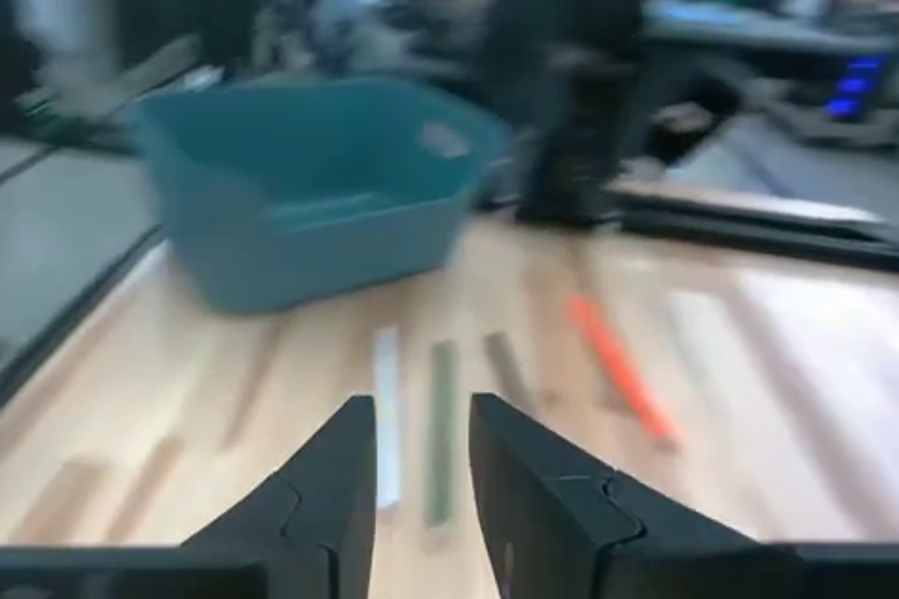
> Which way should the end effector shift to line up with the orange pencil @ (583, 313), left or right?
Right, judging by the image.
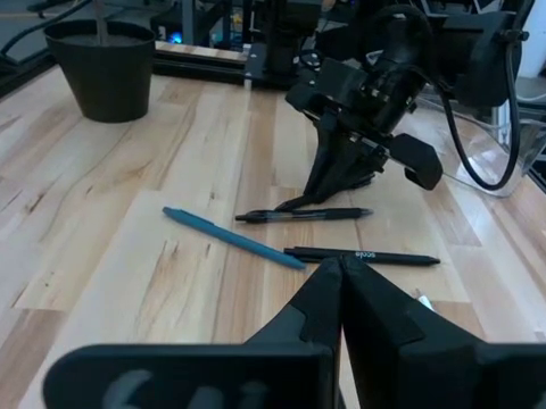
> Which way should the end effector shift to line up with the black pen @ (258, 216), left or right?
Left, judging by the image.
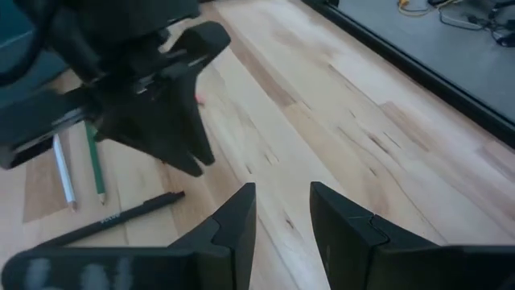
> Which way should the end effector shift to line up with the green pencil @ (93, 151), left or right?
Left, judging by the image.
